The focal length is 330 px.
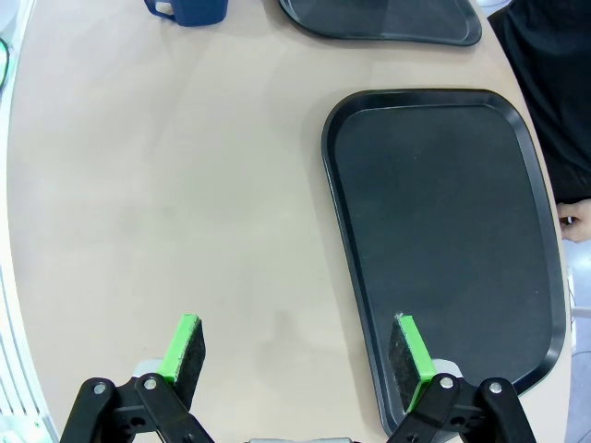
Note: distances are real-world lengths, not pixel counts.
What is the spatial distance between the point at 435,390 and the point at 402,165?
0.241m

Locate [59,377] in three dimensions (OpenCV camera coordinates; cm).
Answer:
(-21.1, 13.2, 22.0)

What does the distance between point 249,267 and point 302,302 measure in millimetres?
51

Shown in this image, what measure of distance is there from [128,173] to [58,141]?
85mm

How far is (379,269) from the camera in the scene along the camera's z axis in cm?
27.5

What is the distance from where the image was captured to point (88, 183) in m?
0.245

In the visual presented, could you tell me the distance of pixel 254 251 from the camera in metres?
0.263

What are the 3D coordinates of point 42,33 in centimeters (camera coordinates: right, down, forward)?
(-28.7, -22.1, 24.6)

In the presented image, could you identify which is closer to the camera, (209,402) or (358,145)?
(209,402)

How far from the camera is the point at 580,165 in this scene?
12.71 inches

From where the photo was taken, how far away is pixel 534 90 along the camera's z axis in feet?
1.130

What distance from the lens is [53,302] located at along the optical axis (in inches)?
8.97

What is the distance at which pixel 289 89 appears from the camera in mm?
283

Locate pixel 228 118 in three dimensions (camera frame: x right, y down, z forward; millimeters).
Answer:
(-59, -95, 271)

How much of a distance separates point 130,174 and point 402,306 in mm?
258

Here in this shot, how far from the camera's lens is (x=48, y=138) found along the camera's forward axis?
0.241 meters

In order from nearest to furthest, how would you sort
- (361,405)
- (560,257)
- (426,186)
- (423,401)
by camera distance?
(423,401) → (361,405) → (426,186) → (560,257)

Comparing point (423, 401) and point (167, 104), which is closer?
point (423, 401)

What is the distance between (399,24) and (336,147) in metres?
0.180

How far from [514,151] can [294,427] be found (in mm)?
370

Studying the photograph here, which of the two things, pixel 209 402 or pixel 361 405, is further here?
pixel 361 405

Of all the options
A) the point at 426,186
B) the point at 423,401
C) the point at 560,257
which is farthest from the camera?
the point at 560,257

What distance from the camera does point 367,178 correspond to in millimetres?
282
